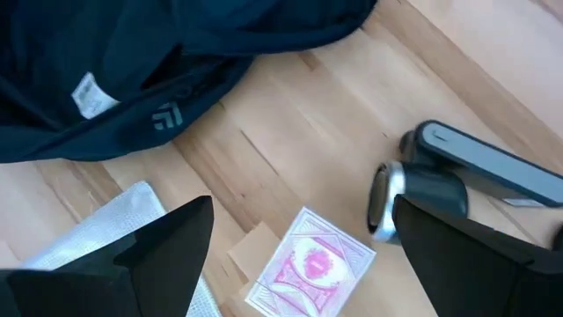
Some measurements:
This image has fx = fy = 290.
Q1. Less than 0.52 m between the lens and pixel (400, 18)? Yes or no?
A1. Yes.

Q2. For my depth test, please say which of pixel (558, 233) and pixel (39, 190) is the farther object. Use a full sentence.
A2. Measured from the camera, the farther of pixel (558, 233) and pixel (39, 190) is pixel (39, 190).

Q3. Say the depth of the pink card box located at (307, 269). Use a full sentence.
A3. Along the camera's viewing axis, the pink card box located at (307, 269) is 0.223 m out.

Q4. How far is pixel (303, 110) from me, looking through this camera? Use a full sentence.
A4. The z-distance from the camera to pixel (303, 110) is 0.250 m.

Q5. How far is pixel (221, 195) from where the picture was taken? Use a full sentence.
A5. Along the camera's viewing axis, pixel (221, 195) is 0.258 m out.

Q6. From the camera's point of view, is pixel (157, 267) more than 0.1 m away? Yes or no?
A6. No.

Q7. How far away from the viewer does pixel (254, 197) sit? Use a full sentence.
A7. Measured from the camera, pixel (254, 197) is 0.252 m away.

